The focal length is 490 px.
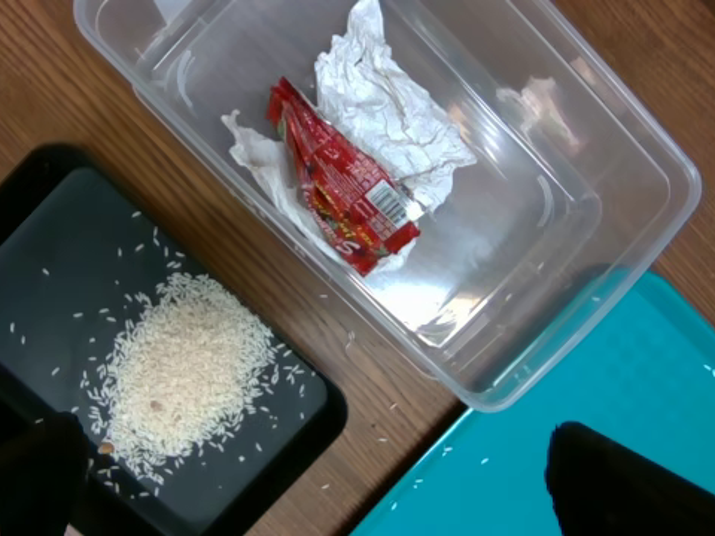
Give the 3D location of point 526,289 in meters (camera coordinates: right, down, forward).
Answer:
(0.128, 0.016, 0.379)

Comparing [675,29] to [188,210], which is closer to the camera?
[188,210]

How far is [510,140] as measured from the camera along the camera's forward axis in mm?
370

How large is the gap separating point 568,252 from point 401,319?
0.450ft

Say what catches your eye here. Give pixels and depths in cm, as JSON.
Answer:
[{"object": "red wrapper", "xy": [340, 195], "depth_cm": 31.2}]

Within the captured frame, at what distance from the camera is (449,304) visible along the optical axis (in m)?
0.371

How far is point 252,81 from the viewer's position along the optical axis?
13.36 inches

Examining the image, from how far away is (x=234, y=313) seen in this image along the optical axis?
34.5cm

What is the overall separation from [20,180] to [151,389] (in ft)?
0.562

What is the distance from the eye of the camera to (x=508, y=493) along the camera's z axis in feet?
1.268

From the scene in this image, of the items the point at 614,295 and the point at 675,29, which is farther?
the point at 675,29

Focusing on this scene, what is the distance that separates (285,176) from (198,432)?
198 millimetres

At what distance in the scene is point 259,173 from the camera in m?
0.286

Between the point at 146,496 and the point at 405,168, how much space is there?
30.0 cm

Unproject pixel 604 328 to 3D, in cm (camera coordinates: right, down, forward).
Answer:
(19.1, 4.7, 39.1)

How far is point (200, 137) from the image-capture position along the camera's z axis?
1.072 feet

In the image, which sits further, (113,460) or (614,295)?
(113,460)

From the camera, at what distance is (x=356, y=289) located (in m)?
0.356
